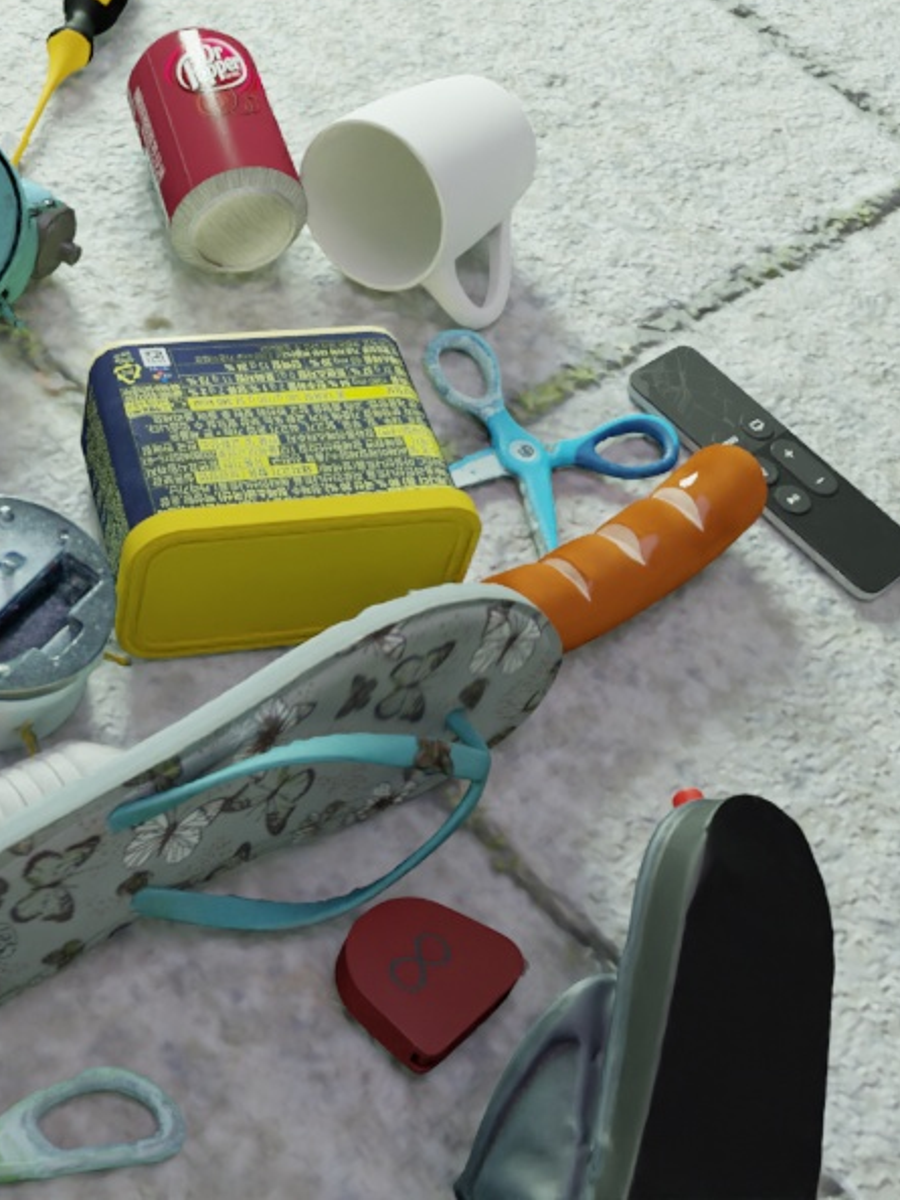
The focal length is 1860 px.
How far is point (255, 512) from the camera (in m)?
0.682
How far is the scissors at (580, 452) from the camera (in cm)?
80.2
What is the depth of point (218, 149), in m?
0.819
